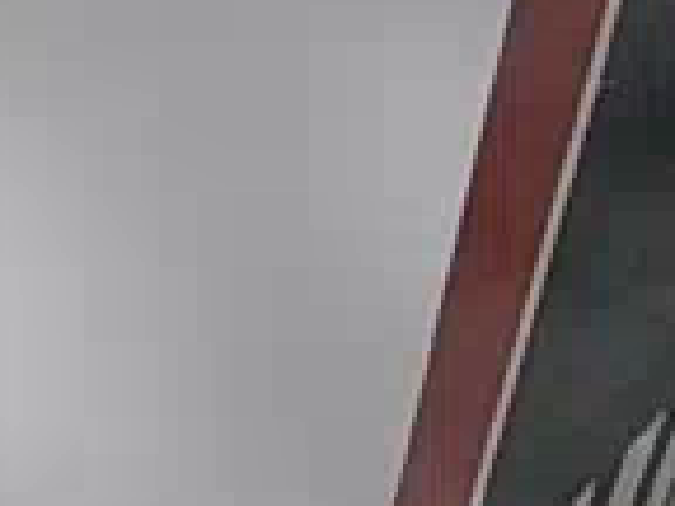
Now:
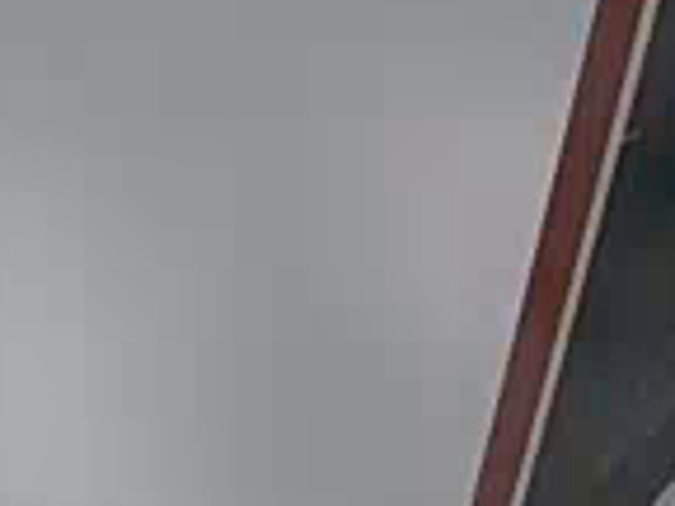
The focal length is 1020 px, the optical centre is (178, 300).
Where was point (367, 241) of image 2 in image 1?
[293, 153]
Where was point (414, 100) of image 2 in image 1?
[339, 7]
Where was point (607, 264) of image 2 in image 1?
[581, 212]
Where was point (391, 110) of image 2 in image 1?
[314, 15]
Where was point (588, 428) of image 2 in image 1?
[561, 376]
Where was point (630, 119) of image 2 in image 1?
[606, 65]
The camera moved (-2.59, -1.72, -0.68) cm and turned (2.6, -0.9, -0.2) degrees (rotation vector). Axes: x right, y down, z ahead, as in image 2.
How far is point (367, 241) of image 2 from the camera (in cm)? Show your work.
In image 1: (293, 153)
Lens distortion: small
Corrected for the turn = (293, 153) rotated by (-2.6, 0.9, 0.2) degrees = (309, 200)
Disparity in x = 309 - 367 = -58 px
Pixels from centre = 309 - 178 = 131 px
Depth = (focal length * move right - pixels from centre * move ahead) / disparity = (1020 * (-2.59) - 131 * (-0.68)) / (-58) = (-2641.8 - (-89.08)) / (-58) = -2552.72 / (-58) = 44.0 cm
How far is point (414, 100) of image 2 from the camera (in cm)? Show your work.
In image 1: (339, 7)
Lens distortion: small
Corrected for the turn = (339, 7) rotated by (-2.6, 0.9, 0.2) degrees = (354, 56)
Disparity in x = 354 - 414 = -60 px
Pixels from centre = 354 - 178 = 176 px
Depth = (focal length * move right - pixels from centre * move ahead) / disparity = (1020 * (-2.59) - 176 * (-0.68)) / (-60) = (-2641.8 - (-119.68)) / (-60) = -2522.12 / (-60) = 42.0 cm
